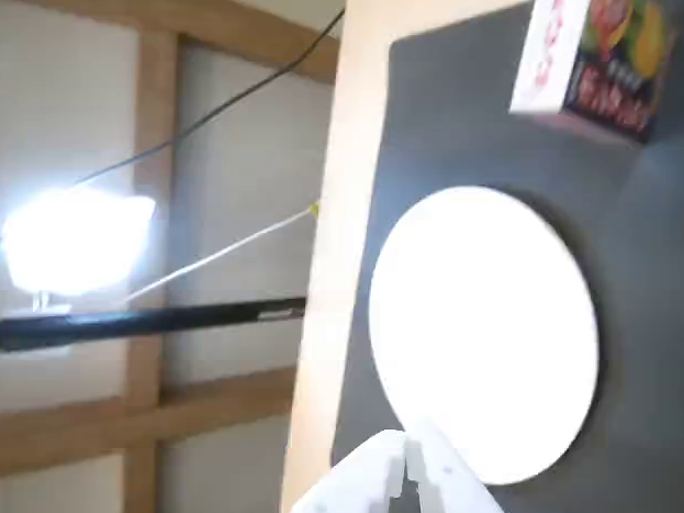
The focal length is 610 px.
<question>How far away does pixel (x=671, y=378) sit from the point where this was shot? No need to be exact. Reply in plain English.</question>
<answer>0.23 metres.</answer>
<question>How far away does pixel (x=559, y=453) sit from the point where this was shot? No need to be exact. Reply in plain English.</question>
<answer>0.28 metres.</answer>
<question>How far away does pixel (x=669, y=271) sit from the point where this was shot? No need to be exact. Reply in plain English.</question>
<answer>0.23 metres.</answer>
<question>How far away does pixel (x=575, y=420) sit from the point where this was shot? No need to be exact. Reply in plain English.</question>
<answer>0.27 metres.</answer>
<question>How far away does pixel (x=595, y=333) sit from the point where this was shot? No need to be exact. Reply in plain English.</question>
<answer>0.26 metres.</answer>
